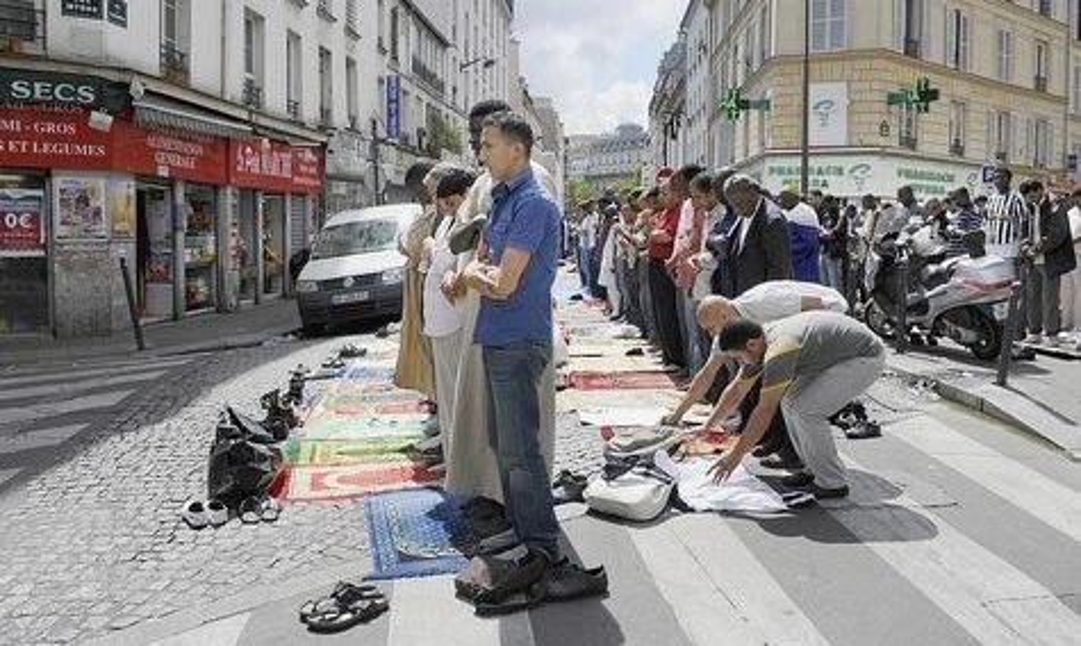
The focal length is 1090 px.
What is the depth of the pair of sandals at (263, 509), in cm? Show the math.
Edge pixels: (238, 511), (282, 508)
True span ~ 23.7 cm
Span in the image = sqrt((282 - 238)**2 + (511 - 508)**2) = 44 px
Distance from the camera = focal length * true span / span in the image = 1090 * 23.7 / 44 = 587.1 cm
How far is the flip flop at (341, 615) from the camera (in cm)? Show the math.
Edge pixels: (307, 629), (388, 603)
True span ~ 33.8 cm
Span in the image = sqrt((388 - 307)**2 + (629 - 603)**2) = 85 px
Distance from the camera = focal length * true span / span in the image = 1090 * 33.8 / 85 = 433.4 cm
